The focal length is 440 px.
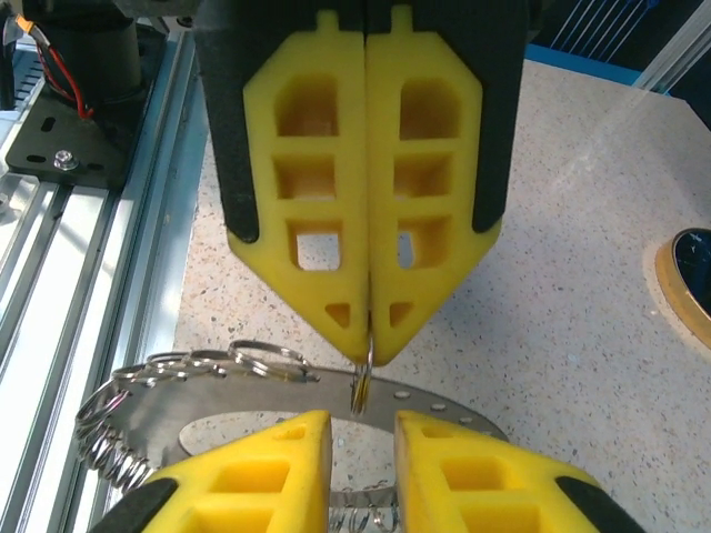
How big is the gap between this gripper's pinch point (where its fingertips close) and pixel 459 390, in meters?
0.207

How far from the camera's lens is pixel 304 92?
0.246 ft

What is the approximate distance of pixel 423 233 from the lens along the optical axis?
0.090 meters

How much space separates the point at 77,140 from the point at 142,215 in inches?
2.89

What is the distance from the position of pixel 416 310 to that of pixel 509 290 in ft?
0.929

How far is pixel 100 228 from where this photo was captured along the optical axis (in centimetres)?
28.0

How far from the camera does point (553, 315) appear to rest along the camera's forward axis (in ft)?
1.134

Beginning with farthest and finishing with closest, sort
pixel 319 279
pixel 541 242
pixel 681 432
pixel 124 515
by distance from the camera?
pixel 541 242 > pixel 681 432 > pixel 319 279 > pixel 124 515

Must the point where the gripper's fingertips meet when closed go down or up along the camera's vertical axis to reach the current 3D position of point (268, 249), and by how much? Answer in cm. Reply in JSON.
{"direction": "up", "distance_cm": 3.9}

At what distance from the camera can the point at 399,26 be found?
0.229ft

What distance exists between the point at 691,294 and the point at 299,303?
425 millimetres

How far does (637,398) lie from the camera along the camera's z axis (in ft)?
1.057

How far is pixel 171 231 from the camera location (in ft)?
0.976

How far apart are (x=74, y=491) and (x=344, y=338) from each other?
19.4 centimetres

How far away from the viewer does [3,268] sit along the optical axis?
9.70 inches

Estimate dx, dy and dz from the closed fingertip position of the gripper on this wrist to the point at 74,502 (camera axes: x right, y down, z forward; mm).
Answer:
(-132, 72, 106)

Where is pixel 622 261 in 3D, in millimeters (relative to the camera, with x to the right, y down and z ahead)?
(253, -9, 411)

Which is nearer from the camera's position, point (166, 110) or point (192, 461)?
point (192, 461)

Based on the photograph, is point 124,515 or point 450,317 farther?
point 450,317

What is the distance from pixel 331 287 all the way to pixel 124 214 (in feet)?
0.855

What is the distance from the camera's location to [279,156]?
2.95 inches

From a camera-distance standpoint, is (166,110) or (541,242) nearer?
(166,110)

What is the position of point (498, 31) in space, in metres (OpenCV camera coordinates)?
(0.023, -0.039, 0.071)

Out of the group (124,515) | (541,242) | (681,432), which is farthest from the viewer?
(541,242)

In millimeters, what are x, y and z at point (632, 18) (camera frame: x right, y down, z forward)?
(421, -387, 658)

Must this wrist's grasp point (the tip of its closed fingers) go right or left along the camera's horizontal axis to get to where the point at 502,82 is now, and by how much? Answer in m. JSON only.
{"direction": "right", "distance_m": 0.023}
